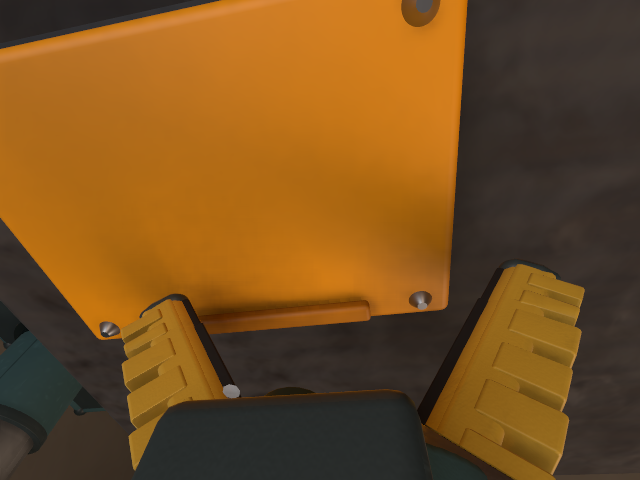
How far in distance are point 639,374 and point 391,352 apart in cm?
20.4

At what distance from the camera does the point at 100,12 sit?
0.467 feet

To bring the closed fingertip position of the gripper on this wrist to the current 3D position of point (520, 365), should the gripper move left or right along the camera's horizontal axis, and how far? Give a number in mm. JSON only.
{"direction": "right", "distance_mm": 40}

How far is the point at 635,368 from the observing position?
26.0cm

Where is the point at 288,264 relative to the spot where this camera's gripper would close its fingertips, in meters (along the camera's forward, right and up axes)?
(0.006, -0.020, 0.016)

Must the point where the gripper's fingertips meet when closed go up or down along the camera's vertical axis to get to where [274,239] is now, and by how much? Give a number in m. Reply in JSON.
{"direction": "up", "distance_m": 0.026}

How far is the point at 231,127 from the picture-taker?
0.340 feet

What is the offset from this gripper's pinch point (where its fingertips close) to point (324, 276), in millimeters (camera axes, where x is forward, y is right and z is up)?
(9, -5, 11)

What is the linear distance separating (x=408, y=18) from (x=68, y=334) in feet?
1.053

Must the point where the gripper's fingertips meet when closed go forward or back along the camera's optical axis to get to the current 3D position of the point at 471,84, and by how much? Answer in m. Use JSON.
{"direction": "forward", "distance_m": 0.025}

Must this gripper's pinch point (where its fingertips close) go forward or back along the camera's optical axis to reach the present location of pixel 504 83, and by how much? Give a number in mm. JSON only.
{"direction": "forward", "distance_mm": 24}

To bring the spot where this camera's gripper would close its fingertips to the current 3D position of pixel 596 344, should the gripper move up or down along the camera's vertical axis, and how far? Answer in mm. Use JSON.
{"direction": "down", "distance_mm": 54}

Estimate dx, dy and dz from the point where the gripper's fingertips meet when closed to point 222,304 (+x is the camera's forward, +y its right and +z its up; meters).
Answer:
(0.020, -0.052, -0.003)

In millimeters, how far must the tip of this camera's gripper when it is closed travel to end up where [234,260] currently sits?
46

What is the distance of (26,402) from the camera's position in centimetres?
56.7

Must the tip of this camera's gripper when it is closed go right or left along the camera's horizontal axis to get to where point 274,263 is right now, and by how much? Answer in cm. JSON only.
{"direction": "left", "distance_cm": 2.6}

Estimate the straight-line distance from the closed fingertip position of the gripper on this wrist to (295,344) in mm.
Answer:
147

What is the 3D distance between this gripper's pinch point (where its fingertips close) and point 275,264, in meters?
0.031

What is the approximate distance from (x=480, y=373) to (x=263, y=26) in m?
0.106

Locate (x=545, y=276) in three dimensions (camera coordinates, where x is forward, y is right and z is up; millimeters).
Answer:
(99, 69, -11)
